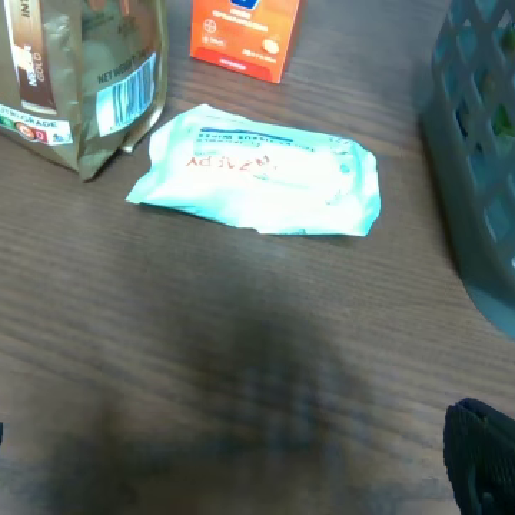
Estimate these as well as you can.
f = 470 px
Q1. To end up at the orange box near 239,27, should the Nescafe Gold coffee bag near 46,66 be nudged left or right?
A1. right

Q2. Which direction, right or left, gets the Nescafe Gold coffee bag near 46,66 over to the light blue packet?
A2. right

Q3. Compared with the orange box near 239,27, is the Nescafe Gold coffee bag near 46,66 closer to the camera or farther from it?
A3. closer

